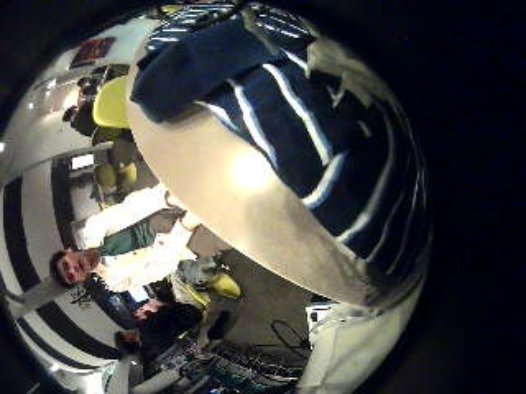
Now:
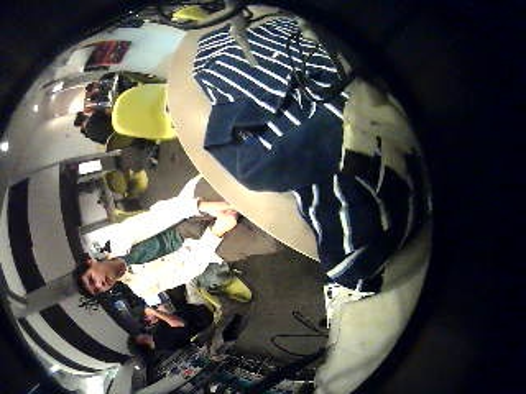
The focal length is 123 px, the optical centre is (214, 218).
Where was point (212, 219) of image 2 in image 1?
[182, 212]
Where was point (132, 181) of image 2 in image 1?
[121, 174]
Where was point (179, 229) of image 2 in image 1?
[152, 222]
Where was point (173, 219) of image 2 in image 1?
[145, 211]
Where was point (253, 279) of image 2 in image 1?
[241, 276]
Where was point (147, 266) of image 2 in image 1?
[119, 259]
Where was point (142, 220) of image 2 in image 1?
[114, 212]
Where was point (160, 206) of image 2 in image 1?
[131, 197]
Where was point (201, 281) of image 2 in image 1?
[186, 277]
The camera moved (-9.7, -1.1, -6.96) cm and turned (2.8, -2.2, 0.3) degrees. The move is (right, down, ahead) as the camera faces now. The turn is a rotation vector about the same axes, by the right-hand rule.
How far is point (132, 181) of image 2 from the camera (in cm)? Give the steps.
Match in image 1: (121, 174)
Lens distortion: too large to triangulate
Depth by eye ≈ 220.4 cm
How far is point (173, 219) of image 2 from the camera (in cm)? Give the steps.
Match in image 1: (145, 211)
Lens distortion: too large to triangulate
Depth by eye ≈ 59.3 cm
